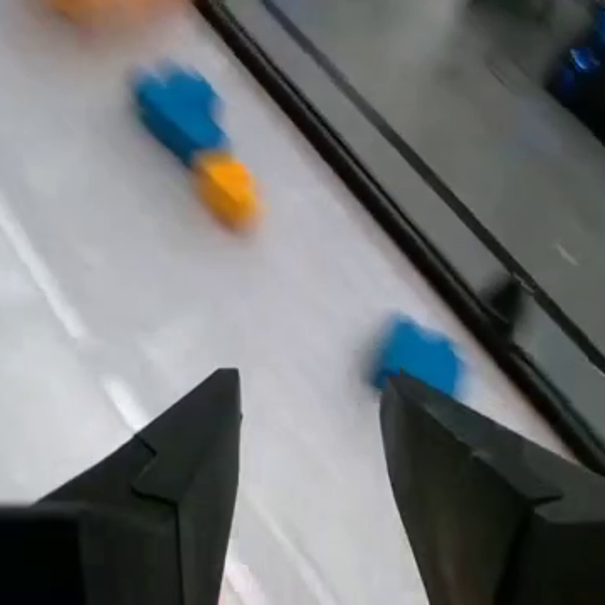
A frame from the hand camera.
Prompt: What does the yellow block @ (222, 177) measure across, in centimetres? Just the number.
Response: 4.5

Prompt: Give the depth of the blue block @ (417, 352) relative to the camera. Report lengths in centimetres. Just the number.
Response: 41.1

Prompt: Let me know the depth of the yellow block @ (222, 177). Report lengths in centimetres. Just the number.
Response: 44.2

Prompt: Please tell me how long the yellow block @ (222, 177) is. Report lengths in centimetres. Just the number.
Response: 6.4

